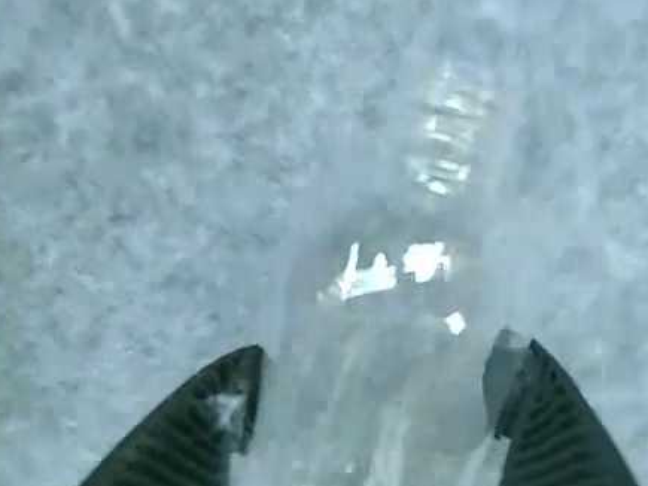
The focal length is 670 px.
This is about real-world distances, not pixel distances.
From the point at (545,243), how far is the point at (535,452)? About 0.042 meters.
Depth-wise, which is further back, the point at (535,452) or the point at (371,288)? The point at (371,288).
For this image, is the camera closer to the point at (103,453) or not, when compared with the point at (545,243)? No.
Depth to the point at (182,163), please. About 0.124 meters.
